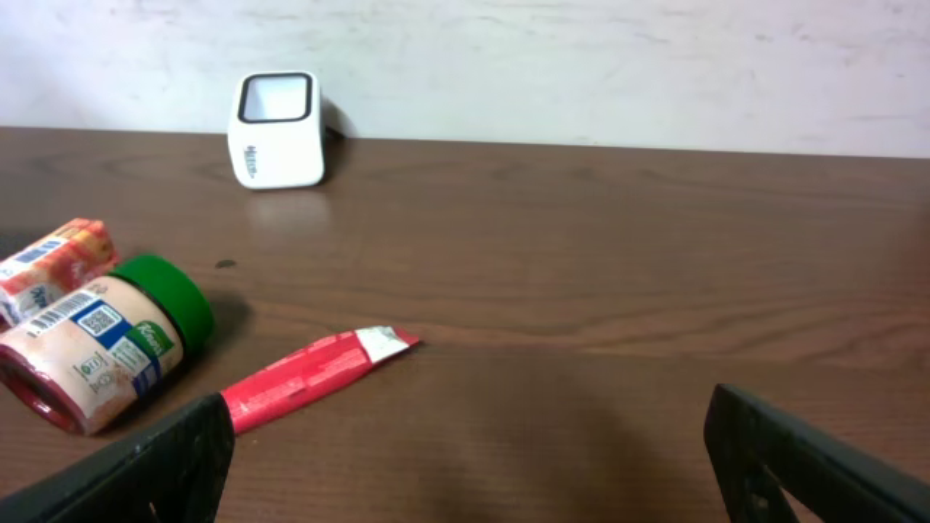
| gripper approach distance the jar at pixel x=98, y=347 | 4.7 inches |
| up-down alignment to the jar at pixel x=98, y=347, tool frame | 2.5 inches down |
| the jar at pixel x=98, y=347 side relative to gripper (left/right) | Left |
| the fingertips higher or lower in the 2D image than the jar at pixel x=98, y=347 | Lower |
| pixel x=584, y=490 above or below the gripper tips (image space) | Below |
